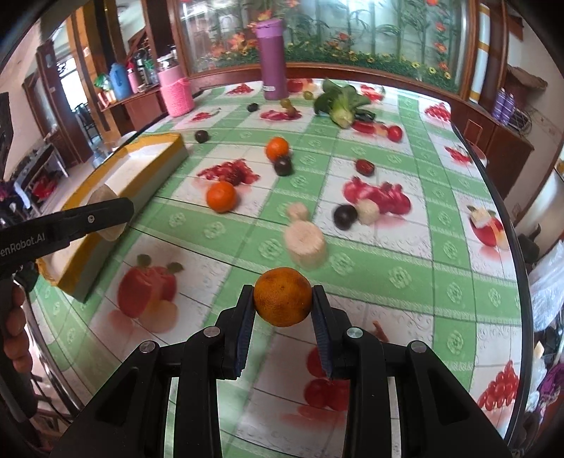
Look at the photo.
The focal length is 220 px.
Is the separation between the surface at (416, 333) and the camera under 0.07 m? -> nope
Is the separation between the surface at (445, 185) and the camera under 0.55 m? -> yep
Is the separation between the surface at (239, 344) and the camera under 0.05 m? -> nope
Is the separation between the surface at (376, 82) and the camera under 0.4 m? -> nope
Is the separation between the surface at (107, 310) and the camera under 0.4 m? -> yep
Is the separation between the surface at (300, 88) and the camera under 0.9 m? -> yep
